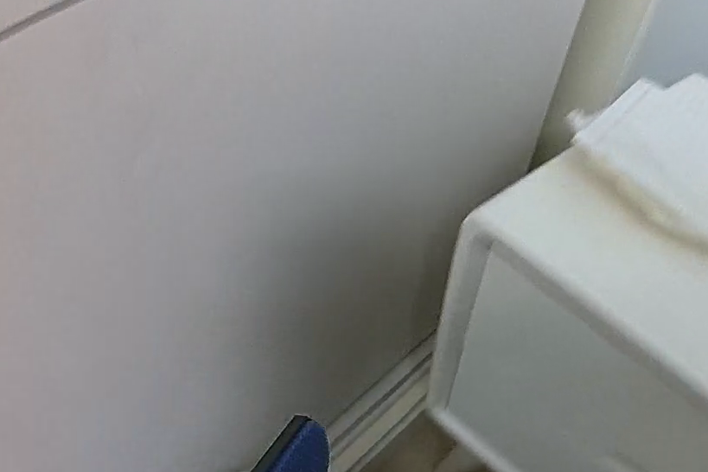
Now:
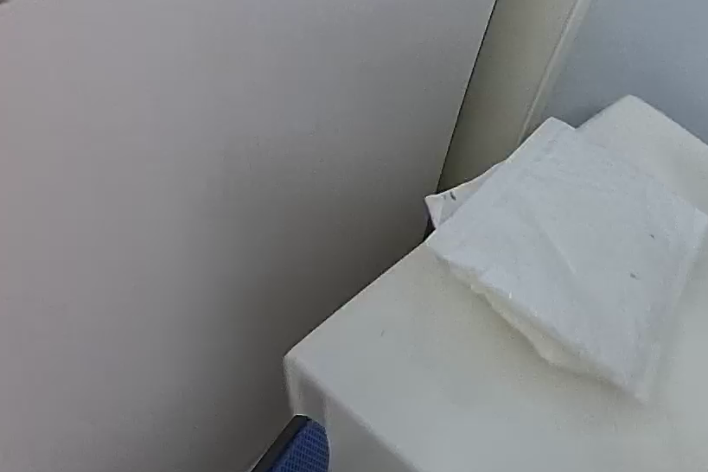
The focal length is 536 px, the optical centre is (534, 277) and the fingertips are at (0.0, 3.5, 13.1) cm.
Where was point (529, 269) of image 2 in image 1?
[641, 164]
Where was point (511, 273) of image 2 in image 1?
[630, 163]
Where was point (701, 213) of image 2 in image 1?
out of view
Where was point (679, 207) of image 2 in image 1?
out of view
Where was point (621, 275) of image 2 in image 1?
[704, 178]
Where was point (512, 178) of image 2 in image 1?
[620, 112]
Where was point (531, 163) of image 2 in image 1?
[632, 105]
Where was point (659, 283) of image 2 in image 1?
out of view
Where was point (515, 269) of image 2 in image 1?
[633, 162]
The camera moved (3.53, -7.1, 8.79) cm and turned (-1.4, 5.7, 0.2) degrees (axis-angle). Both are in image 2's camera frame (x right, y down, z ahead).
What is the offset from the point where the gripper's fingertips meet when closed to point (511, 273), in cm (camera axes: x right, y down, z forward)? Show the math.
Same point in image 1: (630, 163)
Lens distortion: small
With the camera's turn undone = (630, 163) rotated by (1.4, -5.7, -0.2) degrees = (576, 151)
Parallax in y = 151 - 273 = -122 px
Pixels from centre = 151 - 277 = -126 px
Depth = (focal length · move down - pixels from centre · move ahead) / parallax = (536 · (-7.1) - (-126) · 8.79) / (-122) = (-3805.6 - (-1107.54)) / (-122) = -2698.06 / (-122) = 22.1 cm
Right of the camera = (x - centre x) · depth / focal length = (511 - 534) · 22.1 / 536 = -0.9 cm
Down from the camera = (y - centre y) · depth / focal length = (273 - 277) · 22.1 / 536 = -0.2 cm
Offset = (right, down, depth) - fingertips = (-0.9, -0.2, 22.1) - (0.0, 3.5, 13.1) = (-0.9, -3.7, 9.0) cm
Between the fingers? no
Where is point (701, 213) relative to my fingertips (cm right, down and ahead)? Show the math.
Same point in image 1: out of view, so can't triangulate
Depth ≈ 30.5 cm
Right of the camera ≈ 9.9 cm
Down from the camera ≈ -3.8 cm
Offset = (right, down, depth) - fingertips = (9.9, -3.8, 30.5) - (0.0, 3.5, 13.1) = (9.9, -7.3, 17.4) cm
Between the fingers? no
